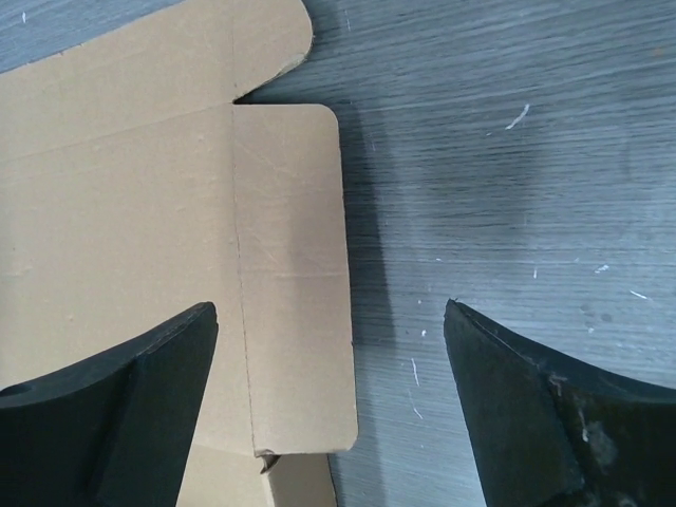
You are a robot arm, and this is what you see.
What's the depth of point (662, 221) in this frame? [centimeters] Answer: 15.9
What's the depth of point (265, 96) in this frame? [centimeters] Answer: 21.6
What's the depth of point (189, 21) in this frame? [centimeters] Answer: 22.0
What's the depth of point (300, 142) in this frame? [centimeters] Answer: 19.0
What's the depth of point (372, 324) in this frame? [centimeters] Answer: 22.9
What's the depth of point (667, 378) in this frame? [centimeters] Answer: 17.5
